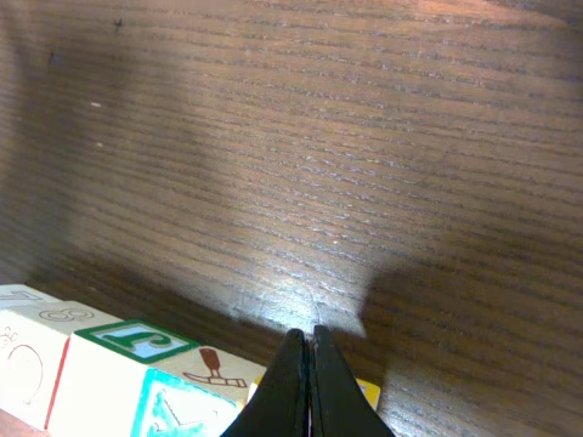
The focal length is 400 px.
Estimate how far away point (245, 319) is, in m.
0.132
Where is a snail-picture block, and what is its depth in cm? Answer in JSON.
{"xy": [35, 327], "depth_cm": 12.1}
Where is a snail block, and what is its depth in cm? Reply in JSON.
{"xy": [150, 384], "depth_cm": 10.5}
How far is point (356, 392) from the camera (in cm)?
6.6
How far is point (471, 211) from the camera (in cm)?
11.4
